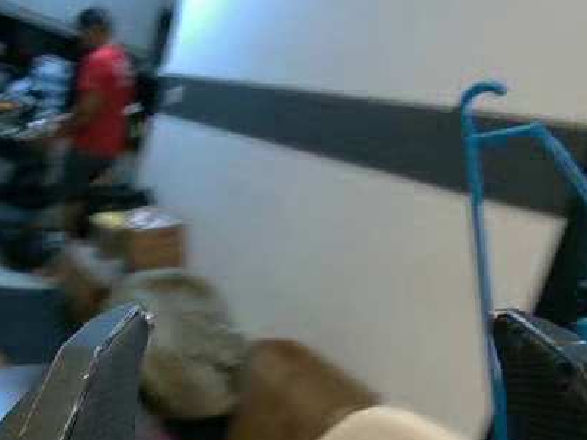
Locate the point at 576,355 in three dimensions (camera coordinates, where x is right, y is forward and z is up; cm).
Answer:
(4.2, 8.8, -2.0)

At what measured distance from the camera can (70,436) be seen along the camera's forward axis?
0.233 ft

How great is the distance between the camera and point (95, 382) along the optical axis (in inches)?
3.18

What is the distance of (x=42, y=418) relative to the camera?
7.3cm

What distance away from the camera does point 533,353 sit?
0.312ft

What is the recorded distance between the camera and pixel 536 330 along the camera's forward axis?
9.9 cm

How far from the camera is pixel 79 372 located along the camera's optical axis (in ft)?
0.262

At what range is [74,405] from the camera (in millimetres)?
74

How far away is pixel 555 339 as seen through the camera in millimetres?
94

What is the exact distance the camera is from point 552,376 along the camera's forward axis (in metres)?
0.088
